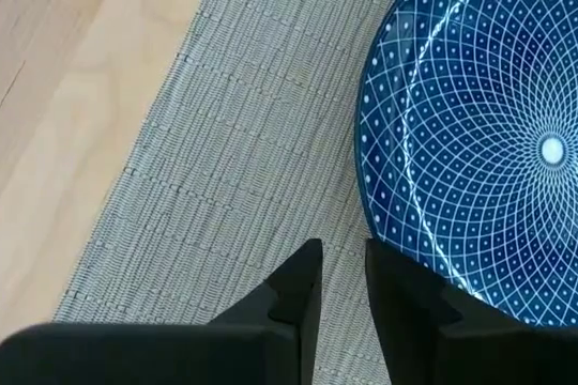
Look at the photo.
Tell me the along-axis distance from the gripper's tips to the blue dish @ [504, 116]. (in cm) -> Approximately 7.7 cm
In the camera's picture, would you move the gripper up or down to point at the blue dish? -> Up
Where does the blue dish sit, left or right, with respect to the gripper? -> Right
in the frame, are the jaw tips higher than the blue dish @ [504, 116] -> No
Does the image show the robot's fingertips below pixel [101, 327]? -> No
